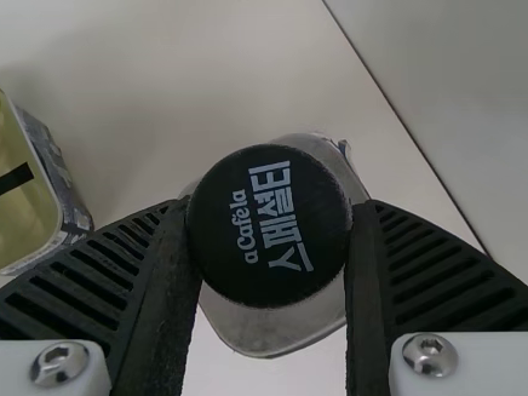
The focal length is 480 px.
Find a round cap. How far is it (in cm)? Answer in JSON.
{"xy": [270, 214], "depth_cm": 10.6}
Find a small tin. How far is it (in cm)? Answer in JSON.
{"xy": [4, 202], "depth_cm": 22.9}
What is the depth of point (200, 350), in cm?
25.8
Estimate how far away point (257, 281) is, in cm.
10.6
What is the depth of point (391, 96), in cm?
29.2
